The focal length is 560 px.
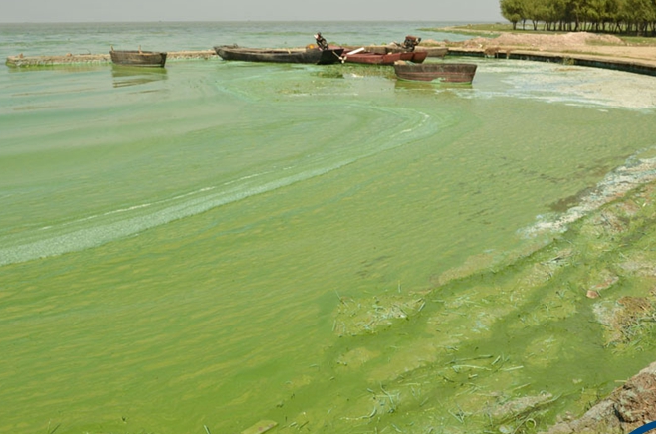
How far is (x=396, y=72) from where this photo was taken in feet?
84.1

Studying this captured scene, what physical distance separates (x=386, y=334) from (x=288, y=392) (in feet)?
3.58

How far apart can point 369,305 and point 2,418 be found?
10.1ft

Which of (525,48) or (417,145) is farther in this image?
(525,48)

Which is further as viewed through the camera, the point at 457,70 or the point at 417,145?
the point at 457,70

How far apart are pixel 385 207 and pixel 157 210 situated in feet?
11.2

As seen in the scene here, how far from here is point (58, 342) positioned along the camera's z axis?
17.0ft

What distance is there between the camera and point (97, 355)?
4.92m

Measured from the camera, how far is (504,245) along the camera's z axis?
264 inches

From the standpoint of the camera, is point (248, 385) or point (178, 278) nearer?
point (248, 385)

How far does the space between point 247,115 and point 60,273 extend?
35.3ft

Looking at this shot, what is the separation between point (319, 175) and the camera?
10.2 metres

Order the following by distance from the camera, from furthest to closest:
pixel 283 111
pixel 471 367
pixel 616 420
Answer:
pixel 283 111
pixel 471 367
pixel 616 420

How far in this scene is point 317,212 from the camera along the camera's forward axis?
830 cm

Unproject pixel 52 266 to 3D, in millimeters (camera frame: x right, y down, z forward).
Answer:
(-3247, 578, 6827)

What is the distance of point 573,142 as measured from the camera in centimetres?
1213

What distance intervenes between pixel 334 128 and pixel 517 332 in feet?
34.0

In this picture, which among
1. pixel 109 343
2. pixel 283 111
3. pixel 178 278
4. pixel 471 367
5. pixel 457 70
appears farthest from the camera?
pixel 457 70

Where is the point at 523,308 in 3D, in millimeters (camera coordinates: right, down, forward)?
(1834, 854, 5217)

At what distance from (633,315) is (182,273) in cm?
465

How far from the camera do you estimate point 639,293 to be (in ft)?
17.4

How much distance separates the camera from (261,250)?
7028mm

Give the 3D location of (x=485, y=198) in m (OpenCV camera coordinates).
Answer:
(2.42, -0.28, 8.52)
